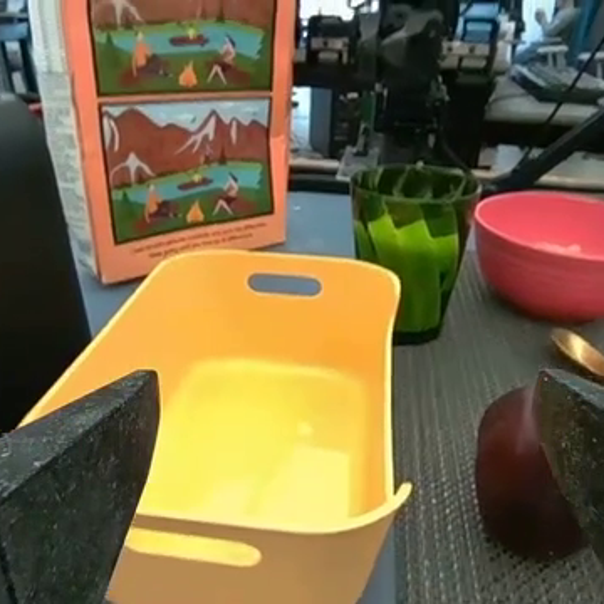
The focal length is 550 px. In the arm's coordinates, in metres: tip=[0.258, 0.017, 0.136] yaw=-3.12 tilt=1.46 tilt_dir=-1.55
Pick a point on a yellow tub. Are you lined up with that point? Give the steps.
Yellow tub: pixel (247, 418)
Going straight down, the gripper lands: below the image
Gap right in the image ≈ -0.042 m
Gap up in the image ≈ 0.177 m
Image right, in the arm's axes = (cos(yaw), sin(yaw)) = (cos(-3.12), sin(-3.12)) = (-1.000, -0.022)
Image up, in the arm's axes = (-sin(yaw), cos(yaw)) = (0.022, -1.000)
Move = gap right * image right + gap up * image up = -0.042 * (-1.000, -0.022) + 0.177 * (0.022, -1.000) = (0.046, -0.176) m
Target = tip + move = (0.258, 0.017) + (0.046, -0.176) = (0.304, -0.159) m
Length of the move = sqrt(0.046^2 + (-0.176)^2) = 0.182 m
Lined up (within 0.02 m)? 0.182 >= 0.02, so no
